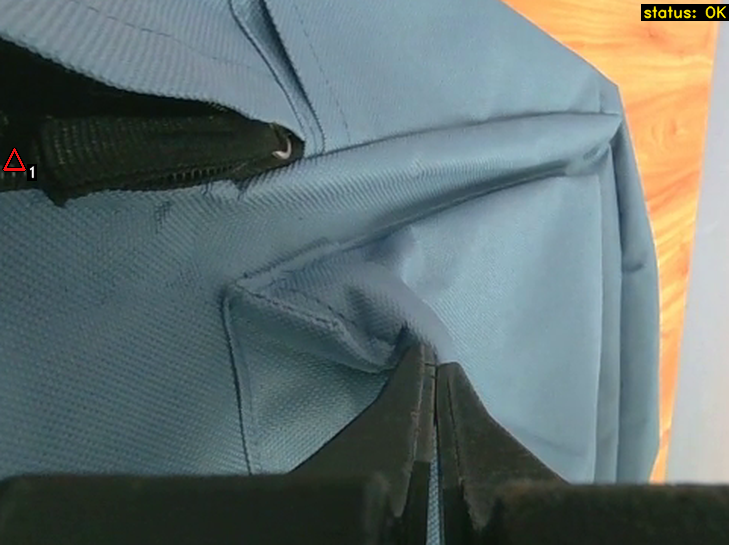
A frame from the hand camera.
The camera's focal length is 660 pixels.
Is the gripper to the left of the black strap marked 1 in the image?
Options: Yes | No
No

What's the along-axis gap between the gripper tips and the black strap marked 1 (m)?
0.008 meters

